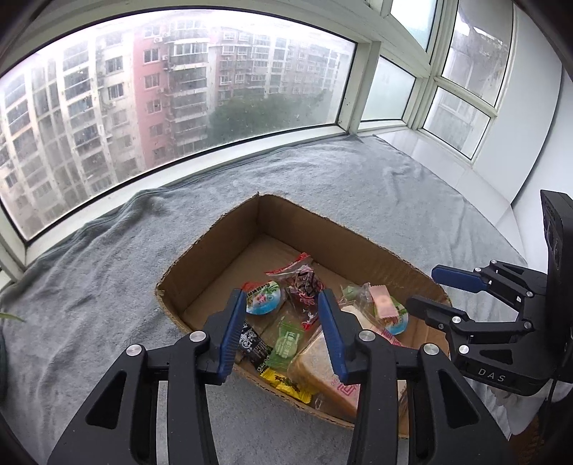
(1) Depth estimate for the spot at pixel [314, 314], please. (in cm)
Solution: ~20.6 cm
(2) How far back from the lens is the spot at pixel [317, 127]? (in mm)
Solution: ~569 mm
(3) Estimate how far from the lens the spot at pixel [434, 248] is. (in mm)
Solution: ~326 mm
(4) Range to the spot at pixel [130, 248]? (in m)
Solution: ~0.246 m
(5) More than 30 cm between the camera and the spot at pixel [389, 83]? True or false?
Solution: True
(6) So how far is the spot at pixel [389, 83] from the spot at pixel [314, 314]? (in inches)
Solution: ~37.2 in
